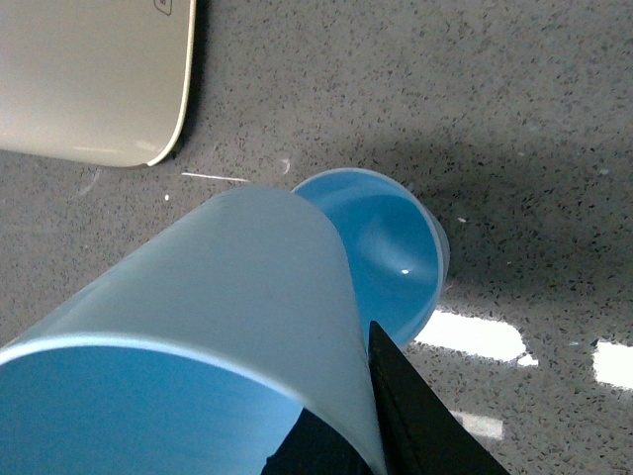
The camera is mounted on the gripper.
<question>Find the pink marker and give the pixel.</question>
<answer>I don't see a pink marker.</answer>
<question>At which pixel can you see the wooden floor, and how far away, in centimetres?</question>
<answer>I'd need a view that shows the wooden floor, and this one doesn't.</answer>
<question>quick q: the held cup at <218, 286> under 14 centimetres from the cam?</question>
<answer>Yes</answer>
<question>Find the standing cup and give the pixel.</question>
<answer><392, 257></answer>
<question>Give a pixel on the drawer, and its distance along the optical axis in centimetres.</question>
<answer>No drawer in view, so I can't say.</answer>
